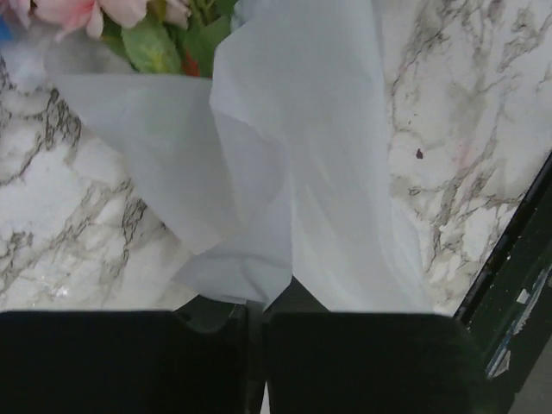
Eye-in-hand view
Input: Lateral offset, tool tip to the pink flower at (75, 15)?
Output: 9.4 centimeters to the left
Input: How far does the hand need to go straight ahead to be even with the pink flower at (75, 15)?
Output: 10.0 centimeters
